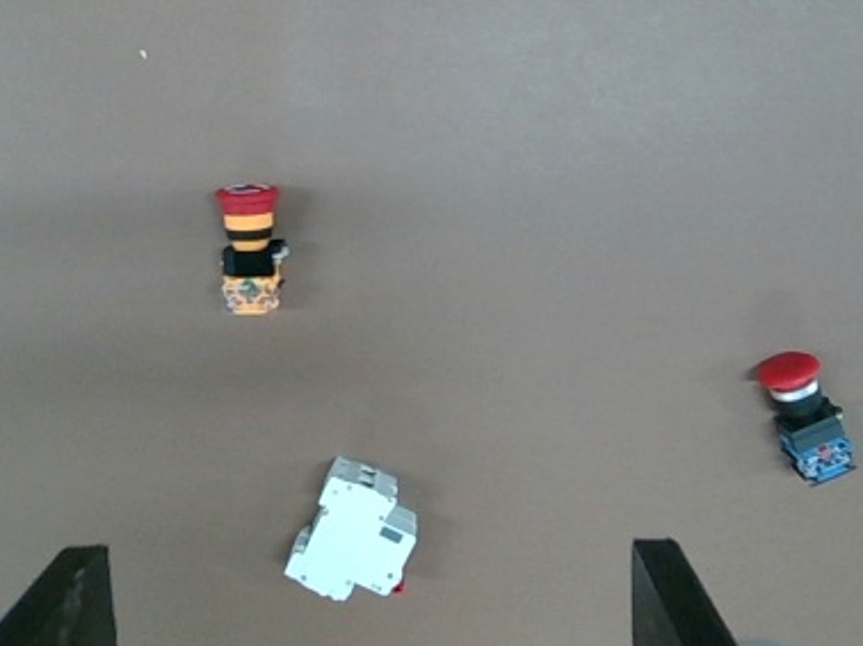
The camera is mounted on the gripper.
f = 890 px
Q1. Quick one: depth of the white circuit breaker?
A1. 55.5 cm

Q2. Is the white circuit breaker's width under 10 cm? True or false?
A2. true

